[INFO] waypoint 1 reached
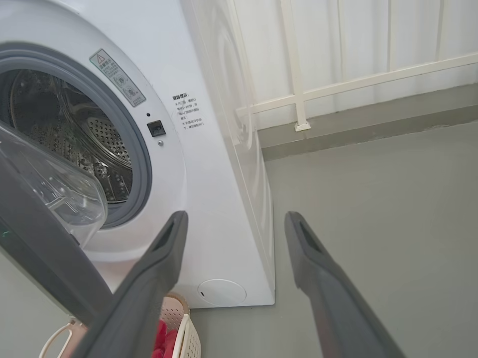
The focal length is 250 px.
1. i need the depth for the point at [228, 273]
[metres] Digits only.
0.461
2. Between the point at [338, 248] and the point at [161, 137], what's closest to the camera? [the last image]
point at [161, 137]
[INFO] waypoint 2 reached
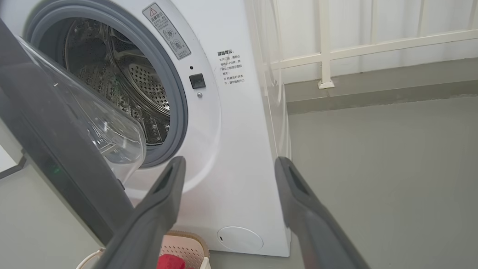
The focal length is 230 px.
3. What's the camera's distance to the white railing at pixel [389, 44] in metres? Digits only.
0.955
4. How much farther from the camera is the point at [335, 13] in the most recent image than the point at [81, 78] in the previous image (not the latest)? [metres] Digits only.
0.628
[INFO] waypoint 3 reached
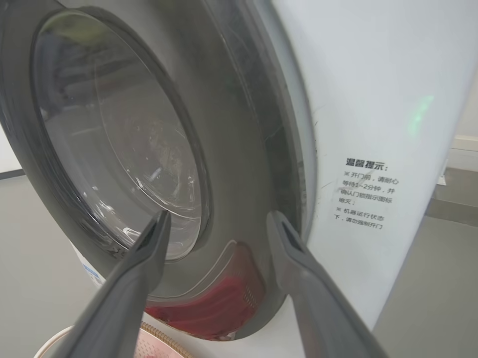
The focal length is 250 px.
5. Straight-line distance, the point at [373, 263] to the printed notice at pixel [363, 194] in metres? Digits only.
0.053
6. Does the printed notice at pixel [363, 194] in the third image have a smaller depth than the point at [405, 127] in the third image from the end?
Yes
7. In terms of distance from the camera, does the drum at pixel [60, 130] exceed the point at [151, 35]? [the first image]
Yes
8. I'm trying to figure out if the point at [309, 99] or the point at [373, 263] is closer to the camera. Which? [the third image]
point at [309, 99]
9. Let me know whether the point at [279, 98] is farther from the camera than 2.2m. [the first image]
No
